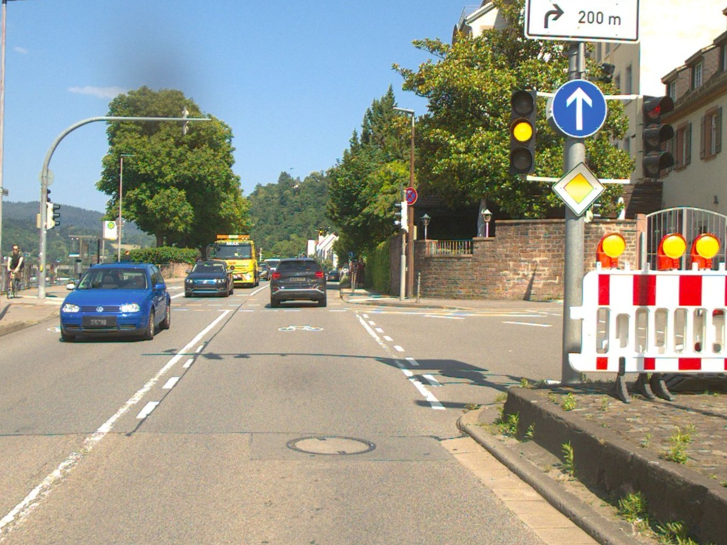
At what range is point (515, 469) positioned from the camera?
6.76 m

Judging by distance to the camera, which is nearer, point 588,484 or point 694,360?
point 588,484

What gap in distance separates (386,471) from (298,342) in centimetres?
920

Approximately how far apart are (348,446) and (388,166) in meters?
38.9

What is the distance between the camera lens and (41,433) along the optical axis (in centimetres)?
759

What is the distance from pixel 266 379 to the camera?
1104cm

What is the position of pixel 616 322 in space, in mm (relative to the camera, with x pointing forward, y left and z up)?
(19902, -5660, -1068)

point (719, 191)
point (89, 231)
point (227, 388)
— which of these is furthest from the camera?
point (89, 231)

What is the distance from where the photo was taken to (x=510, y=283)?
28770 millimetres

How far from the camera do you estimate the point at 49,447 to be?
7.05 m

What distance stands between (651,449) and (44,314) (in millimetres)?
19162

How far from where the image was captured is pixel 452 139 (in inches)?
1200

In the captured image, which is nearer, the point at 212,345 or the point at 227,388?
the point at 227,388

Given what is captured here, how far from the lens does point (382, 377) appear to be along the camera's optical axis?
11.3 metres

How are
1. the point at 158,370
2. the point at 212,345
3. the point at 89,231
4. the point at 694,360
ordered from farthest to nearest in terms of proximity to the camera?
the point at 89,231
the point at 212,345
the point at 158,370
the point at 694,360

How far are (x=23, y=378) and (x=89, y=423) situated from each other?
11.3ft

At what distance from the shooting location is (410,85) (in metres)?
34.2

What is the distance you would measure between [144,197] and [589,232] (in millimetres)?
57204

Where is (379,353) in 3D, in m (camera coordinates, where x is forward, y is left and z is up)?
(13.89, -0.26, -1.24)

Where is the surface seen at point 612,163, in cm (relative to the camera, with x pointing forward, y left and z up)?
(3055, -859, 361)

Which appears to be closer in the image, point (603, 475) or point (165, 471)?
point (603, 475)

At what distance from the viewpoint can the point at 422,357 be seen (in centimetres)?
1355

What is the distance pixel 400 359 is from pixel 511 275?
1634cm
